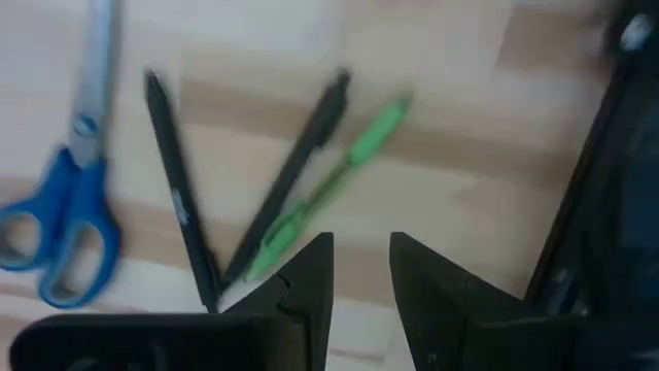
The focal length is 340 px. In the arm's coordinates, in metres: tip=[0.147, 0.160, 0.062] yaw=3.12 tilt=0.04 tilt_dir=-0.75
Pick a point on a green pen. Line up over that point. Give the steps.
Green pen: at (330, 186)
Going straight down, the gripper lands at: (353, 174)
Offset right in the image ≈ -0.013 m
Offset up in the image ≈ -0.006 m
Image right, in the arm's axes = (cos(yaw), sin(yaw)) = (cos(3.12), sin(3.12)) = (-1.000, 0.022)
Image up, in the arm's axes = (-sin(yaw), cos(yaw)) = (-0.022, -1.000)
Move = offset right · image right + offset up · image up = -0.013 · (-1.000, 0.022) + (-0.006) · (-0.022, -1.000) = (0.013, 0.006) m
Goal = tip + move = (0.147, 0.160) + (0.013, 0.006) = (0.160, 0.166) m
Length of the move = √(0.013² + 0.006²) = 0.014 m
Lined up before the move (within 0.02 m)? 0.014 < 0.02, so yes
